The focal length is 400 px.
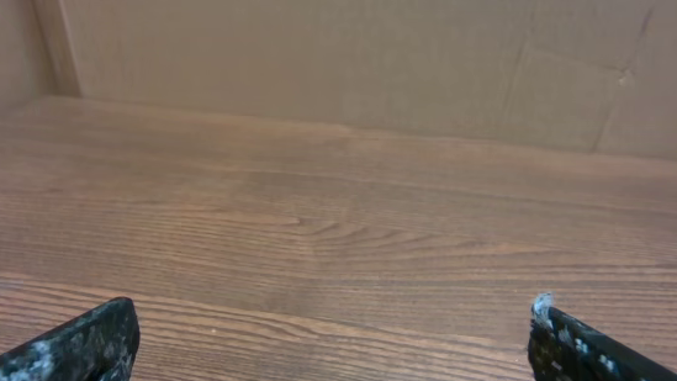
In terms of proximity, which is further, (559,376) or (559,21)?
(559,21)

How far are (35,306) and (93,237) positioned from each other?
0.081 meters

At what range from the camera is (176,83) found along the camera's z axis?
0.621 metres

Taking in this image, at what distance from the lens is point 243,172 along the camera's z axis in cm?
48.2

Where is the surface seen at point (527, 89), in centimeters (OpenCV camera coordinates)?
(26.7, -14.4, 56.2)

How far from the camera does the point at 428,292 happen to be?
331 mm

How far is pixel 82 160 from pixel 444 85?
486 millimetres

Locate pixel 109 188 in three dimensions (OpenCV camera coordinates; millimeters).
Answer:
(-249, -3, 435)

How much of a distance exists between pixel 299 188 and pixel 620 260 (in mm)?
331

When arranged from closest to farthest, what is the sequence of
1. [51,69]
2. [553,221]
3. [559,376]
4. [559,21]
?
[559,376] → [553,221] → [559,21] → [51,69]

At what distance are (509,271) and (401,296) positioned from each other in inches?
4.25

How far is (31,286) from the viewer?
1.028ft

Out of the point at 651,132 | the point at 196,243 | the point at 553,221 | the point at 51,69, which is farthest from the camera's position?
the point at 51,69

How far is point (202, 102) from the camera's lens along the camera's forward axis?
0.633 meters

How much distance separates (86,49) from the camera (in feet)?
2.010

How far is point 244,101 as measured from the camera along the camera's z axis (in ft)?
2.042

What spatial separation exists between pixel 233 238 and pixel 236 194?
7.7cm

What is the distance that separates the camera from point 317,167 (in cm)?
50.1

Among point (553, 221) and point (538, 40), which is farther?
point (538, 40)

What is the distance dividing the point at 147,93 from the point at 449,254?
531 millimetres

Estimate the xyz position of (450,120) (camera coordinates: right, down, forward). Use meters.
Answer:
(0.168, -0.106, 0.598)

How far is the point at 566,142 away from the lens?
0.594 metres

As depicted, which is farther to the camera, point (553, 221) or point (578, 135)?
point (578, 135)
